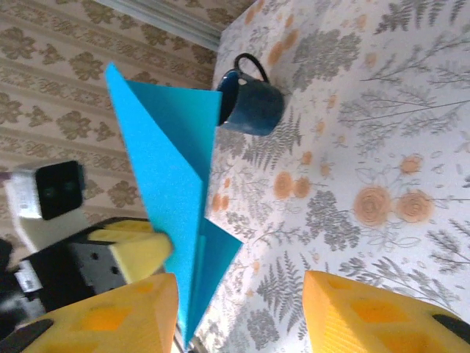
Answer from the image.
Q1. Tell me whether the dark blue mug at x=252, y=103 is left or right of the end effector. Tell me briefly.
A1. right

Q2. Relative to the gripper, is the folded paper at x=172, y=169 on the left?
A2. Yes

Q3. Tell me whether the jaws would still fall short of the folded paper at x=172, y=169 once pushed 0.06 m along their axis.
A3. Yes

